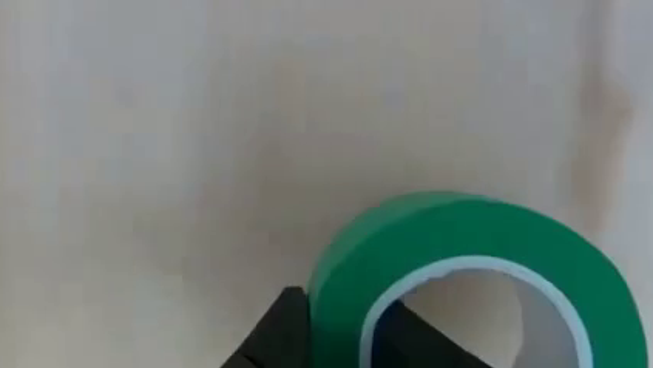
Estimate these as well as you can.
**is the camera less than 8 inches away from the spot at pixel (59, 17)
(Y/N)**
Y

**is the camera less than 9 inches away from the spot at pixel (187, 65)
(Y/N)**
Y

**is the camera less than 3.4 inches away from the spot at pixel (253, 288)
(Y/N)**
N

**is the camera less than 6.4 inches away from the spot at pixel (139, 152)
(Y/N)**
Y

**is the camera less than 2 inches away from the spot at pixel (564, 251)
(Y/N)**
N

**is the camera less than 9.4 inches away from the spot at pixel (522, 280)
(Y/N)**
Y

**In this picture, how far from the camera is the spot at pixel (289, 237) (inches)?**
About 4.8 inches from the camera.

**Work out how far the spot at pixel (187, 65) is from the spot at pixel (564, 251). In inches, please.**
It comes to 3.5 inches.

